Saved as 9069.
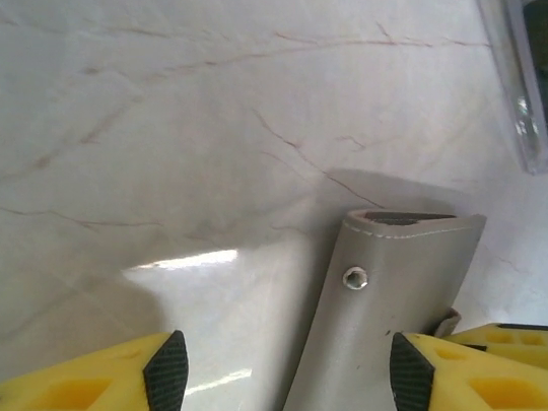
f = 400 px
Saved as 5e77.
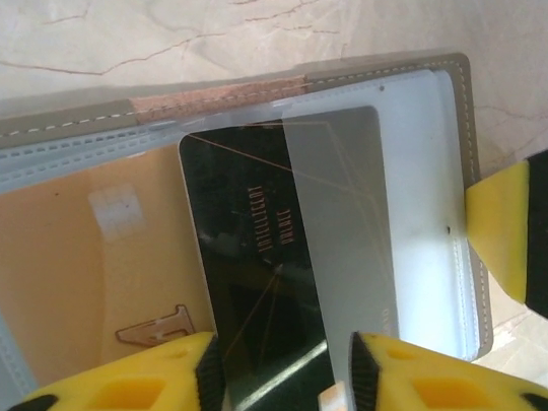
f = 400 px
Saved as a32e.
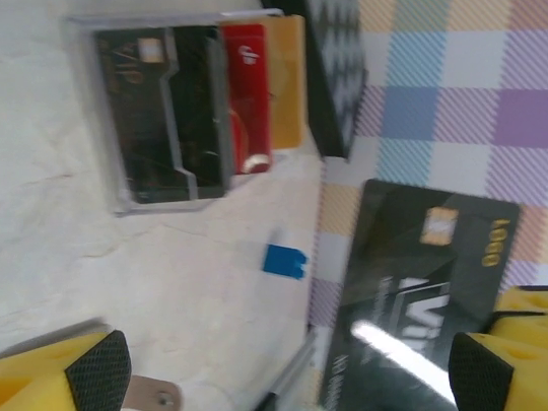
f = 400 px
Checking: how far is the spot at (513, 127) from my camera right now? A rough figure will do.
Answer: about 60cm
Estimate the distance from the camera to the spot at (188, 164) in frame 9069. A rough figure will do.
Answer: about 9cm
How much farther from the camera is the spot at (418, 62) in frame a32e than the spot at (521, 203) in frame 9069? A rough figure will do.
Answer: 46cm
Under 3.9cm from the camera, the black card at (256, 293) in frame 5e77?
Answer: nope
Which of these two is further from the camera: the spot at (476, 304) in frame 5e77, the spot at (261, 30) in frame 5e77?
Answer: the spot at (476, 304) in frame 5e77
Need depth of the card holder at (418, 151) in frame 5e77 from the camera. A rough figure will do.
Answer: about 11cm
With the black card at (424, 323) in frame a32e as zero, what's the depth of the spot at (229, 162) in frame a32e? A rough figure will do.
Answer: about 11cm
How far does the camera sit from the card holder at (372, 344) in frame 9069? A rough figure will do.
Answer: about 12cm
